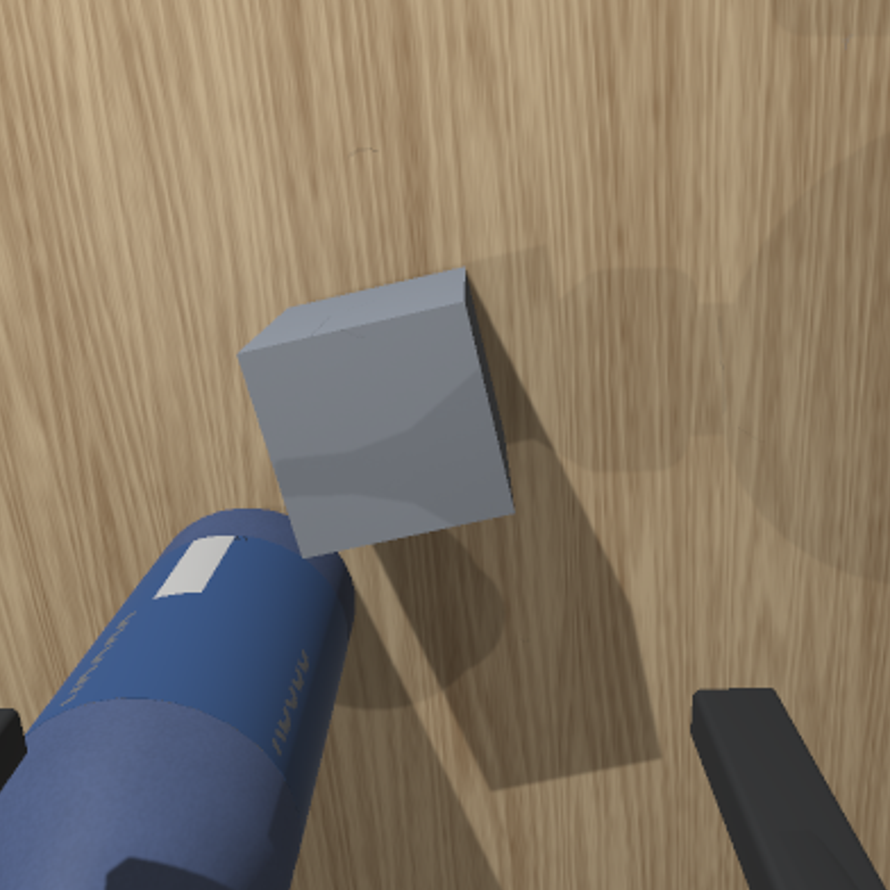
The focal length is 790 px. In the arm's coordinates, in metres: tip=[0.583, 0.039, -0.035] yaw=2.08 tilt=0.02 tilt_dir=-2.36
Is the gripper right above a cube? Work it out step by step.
Cube: at (380, 414)
Going straight down, the gripper lands at: (401, 491)
Offset right in the image ≈ -0.003 m
Offset up in the image ≈ 0.015 m
Image right, in the arm's axes = (cos(yaw), sin(yaw)) = (cos(2.08), sin(2.08)) = (-0.487, 0.873)
Image up, in the arm's axes = (-sin(yaw), cos(yaw)) = (-0.873, -0.487)
Move = offset right · image right + offset up · image up = -0.003 · (-0.487, 0.873) + 0.015 · (-0.873, -0.487) = (-0.012, -0.010) m
Goal = tip + move = (0.583, 0.039) + (-0.012, -0.010) = (0.571, 0.029) m
Distance to move = √((-0.012)² + (-0.010)²) = 0.016 m
Lined up (within 0.02 m)? 0.016 < 0.02, so yes
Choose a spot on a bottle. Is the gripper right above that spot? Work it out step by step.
Bottle: at (162, 782)
Going straight down, the gripper lands at: (401, 491)
Offset right in the image ≈ -0.034 m
Offset up in the image ≈ -0.028 m
Image right, in the arm's axes = (cos(yaw), sin(yaw)) = (cos(2.08), sin(2.08)) = (-0.487, 0.873)
Image up, in the arm's axes = (-sin(yaw), cos(yaw)) = (-0.873, -0.487)
Move = offset right · image right + offset up · image up = -0.034 · (-0.487, 0.873) + (-0.028) · (-0.873, -0.487) = (0.041, -0.016) m
Goal = tip + move = (0.583, 0.039) + (0.041, -0.016) = (0.624, 0.023) m
Distance to move = √(0.041² + (-0.016)²) = 0.044 m
Lined up (within 0.02 m)? 0.044 ≥ 0.02, so no
